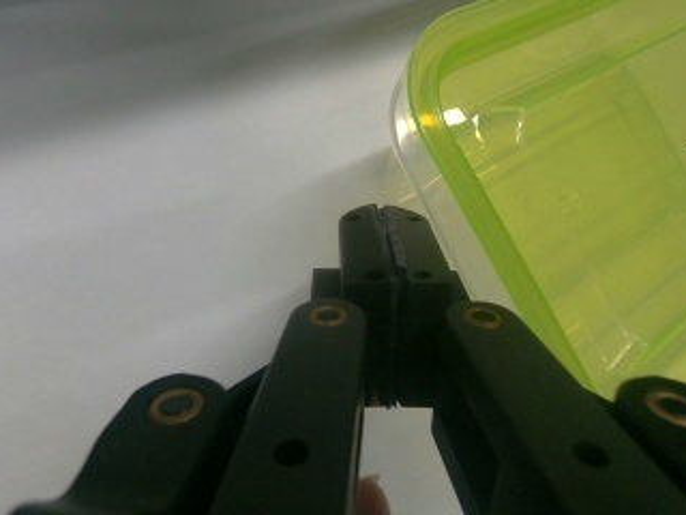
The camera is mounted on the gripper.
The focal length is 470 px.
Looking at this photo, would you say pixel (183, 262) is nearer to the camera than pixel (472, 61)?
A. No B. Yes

B

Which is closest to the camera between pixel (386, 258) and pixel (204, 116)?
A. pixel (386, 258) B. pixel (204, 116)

A

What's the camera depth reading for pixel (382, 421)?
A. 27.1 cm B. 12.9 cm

B

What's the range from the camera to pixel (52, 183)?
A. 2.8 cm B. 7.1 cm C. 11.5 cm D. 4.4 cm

C

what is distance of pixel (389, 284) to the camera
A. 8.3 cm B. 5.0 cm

A

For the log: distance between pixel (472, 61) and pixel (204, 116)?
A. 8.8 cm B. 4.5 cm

A

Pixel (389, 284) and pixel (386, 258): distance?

1.0 cm

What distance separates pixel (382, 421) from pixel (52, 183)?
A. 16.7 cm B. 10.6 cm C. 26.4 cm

B

